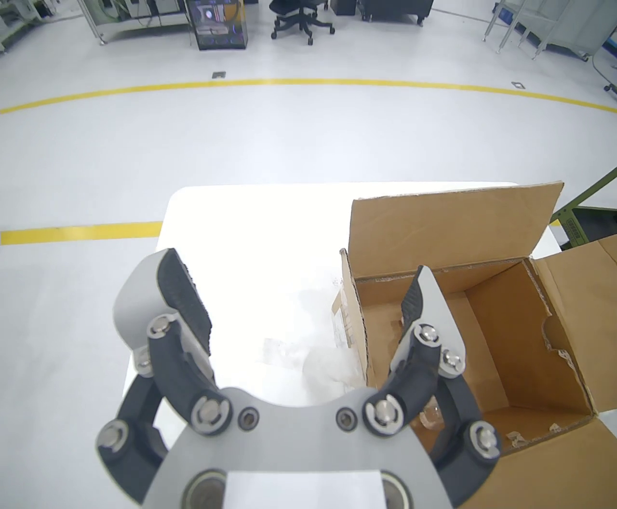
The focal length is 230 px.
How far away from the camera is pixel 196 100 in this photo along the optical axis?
1.79 meters

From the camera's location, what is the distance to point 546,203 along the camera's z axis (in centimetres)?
29.2

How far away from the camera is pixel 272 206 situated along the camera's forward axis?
22.78 inches

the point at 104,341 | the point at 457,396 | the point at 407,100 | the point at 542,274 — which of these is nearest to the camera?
the point at 457,396

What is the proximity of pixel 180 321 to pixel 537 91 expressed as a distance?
12.025ft

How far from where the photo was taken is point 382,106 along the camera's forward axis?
1.82 metres

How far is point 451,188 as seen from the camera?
24.08 inches

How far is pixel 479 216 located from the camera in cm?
28.9

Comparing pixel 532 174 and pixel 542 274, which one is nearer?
pixel 542 274

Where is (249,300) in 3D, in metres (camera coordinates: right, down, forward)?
(-0.105, 0.088, 0.476)

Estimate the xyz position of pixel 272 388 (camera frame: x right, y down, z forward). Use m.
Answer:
(-0.050, 0.234, 0.406)

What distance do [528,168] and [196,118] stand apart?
8.211 ft

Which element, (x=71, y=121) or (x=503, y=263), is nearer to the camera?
(x=503, y=263)

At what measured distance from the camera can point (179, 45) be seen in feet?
7.24

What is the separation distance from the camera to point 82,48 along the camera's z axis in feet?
7.35

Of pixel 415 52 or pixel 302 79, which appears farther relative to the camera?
pixel 415 52

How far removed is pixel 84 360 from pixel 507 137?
3077 mm

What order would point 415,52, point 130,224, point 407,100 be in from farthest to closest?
point 415,52
point 407,100
point 130,224

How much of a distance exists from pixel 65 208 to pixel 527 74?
4460 millimetres

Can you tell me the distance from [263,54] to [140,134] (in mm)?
1436

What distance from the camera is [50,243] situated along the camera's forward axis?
1.20 m

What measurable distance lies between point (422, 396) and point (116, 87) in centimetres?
287.7

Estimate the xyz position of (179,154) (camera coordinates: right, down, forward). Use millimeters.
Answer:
(-820, -696, 1525)
